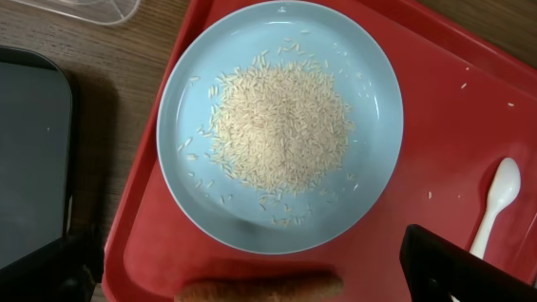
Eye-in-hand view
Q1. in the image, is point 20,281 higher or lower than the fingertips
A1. lower

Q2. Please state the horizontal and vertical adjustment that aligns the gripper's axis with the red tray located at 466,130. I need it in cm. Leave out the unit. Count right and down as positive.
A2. [19, 5]

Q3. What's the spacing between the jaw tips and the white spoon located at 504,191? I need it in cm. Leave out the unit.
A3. 31

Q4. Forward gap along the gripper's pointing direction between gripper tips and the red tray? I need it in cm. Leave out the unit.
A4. 18

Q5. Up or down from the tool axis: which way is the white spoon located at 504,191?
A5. down

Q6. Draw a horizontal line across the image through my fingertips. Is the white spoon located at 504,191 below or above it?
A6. above

